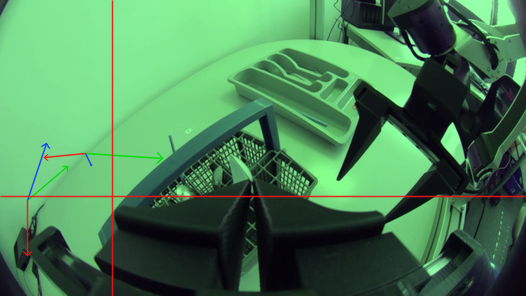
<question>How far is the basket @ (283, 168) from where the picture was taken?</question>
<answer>22.5 centimeters</answer>
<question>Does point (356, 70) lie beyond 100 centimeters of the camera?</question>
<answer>No</answer>
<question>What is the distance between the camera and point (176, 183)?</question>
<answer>23.2 centimeters</answer>
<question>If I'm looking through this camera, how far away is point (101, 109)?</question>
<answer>46.0 centimeters</answer>
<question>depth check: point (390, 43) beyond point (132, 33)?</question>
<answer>Yes</answer>
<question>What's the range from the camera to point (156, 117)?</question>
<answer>52.8 centimeters</answer>
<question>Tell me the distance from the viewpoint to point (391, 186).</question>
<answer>29.8 centimeters</answer>
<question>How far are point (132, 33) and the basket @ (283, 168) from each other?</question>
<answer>59.7 centimeters</answer>
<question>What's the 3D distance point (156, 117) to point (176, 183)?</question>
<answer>38.1 centimeters</answer>
